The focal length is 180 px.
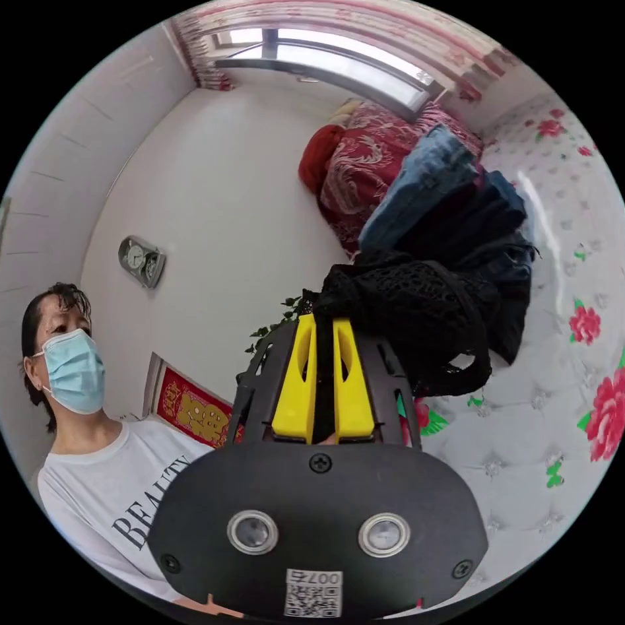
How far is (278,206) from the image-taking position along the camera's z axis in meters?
1.238

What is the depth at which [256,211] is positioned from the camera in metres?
1.234

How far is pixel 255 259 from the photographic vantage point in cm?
128.7

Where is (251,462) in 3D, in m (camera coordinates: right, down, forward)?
(-0.019, 0.044, 0.042)

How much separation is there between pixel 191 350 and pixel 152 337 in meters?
0.400

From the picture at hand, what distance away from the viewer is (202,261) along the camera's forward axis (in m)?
1.245

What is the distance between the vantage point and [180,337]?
1253 mm

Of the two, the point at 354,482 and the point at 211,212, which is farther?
the point at 211,212

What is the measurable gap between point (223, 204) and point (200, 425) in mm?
1893

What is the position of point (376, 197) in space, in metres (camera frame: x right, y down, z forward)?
(0.292, -0.530, 0.732)

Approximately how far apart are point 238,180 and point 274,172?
285mm

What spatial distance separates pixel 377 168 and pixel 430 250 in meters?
0.580

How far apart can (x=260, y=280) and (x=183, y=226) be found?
80.9 centimetres

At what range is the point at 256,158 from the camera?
3.811 feet

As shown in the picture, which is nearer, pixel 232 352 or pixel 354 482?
pixel 354 482

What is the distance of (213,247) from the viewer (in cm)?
124.5

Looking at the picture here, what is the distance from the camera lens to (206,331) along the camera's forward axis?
1.279 metres

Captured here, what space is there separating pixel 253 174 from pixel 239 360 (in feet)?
4.757

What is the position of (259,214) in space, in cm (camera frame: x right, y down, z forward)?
(-39.1, -73.0, 123.9)

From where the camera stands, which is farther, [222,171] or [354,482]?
[222,171]

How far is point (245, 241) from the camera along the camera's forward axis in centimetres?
126.3
